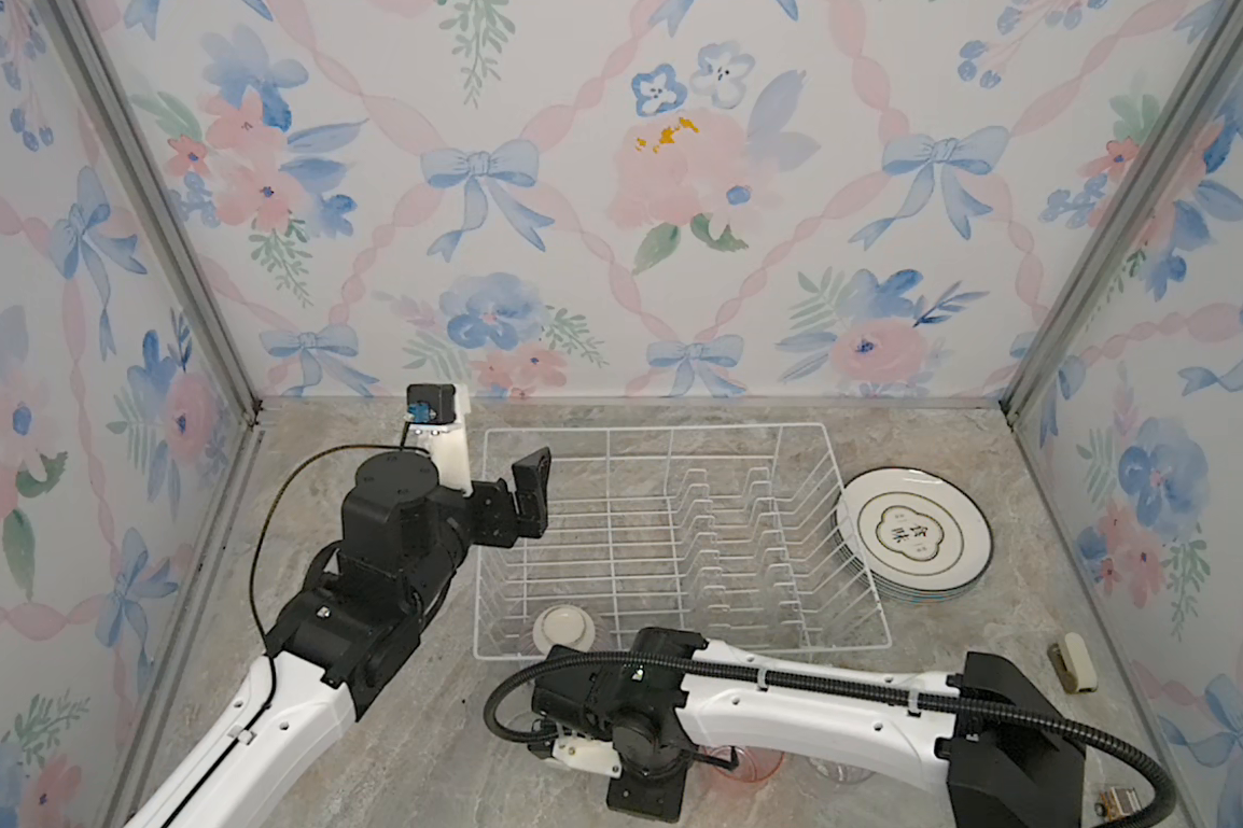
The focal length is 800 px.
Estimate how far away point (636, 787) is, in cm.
71.7
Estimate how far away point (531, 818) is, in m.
0.85
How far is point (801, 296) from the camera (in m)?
1.12
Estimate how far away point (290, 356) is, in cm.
120.2
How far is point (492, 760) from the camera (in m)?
0.89
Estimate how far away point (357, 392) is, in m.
1.25
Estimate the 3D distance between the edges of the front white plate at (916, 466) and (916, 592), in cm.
18.9
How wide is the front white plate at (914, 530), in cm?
19.4
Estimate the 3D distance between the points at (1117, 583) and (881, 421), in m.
0.37
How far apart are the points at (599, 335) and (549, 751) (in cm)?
64.2
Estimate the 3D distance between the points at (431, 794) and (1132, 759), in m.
0.66
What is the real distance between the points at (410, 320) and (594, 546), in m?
0.42
